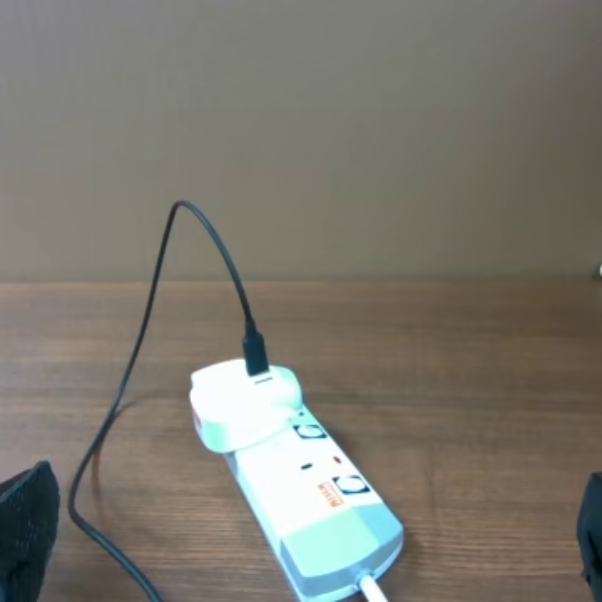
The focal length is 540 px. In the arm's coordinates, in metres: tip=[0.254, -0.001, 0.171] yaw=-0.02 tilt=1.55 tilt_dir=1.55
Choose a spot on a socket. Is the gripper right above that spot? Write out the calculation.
Socket: pixel (290, 485)
Where the gripper would land: below the picture
Gap right in the picture: about -0.020 m
Gap up in the picture: about 0.164 m
Picture right, in the arm's axes = (cos(yaw), sin(yaw)) = (cos(-0.02), sin(-0.02)) = (1.000, -0.020)
Picture up, in the arm's axes = (-sin(yaw), cos(yaw)) = (0.020, 1.000)
Move = gap right * picture right + gap up * picture up = -0.020 * (1.000, -0.020) + 0.164 * (0.020, 1.000) = (-0.017, 0.164) m
New position = tip + move = (0.254, -0.001) + (-0.017, 0.164) = (0.237, 0.163) m
Distance to move = sqrt((-0.017)^2 + 0.164^2) = 0.165 m
Lined up (within 0.02 m)? 0.165 >= 0.02, so no
